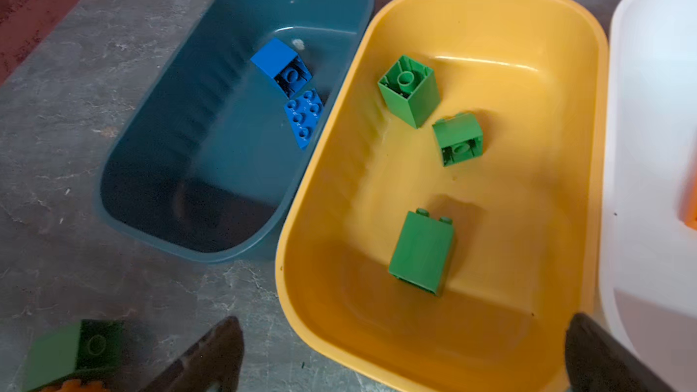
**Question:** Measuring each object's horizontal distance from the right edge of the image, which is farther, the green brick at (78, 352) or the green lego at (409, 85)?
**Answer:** The green brick

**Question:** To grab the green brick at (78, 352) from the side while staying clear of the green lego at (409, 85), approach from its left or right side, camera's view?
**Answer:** Left

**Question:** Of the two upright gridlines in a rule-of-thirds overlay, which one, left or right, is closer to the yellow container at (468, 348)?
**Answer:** Right

